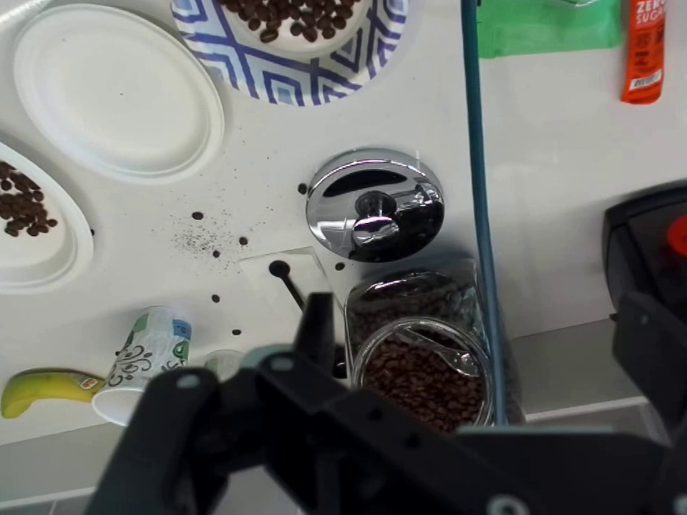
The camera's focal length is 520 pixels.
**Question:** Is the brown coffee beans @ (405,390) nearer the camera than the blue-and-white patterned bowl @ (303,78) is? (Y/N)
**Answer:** N.

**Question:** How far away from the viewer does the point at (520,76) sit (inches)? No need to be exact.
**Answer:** About 15 inches.

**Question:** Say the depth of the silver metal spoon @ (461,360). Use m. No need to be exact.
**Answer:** About 0.49 meters.

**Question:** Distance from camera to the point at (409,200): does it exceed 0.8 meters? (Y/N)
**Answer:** N.

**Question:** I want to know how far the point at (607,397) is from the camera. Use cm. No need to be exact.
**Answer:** About 56 centimeters.

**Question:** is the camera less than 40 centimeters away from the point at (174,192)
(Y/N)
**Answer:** N.

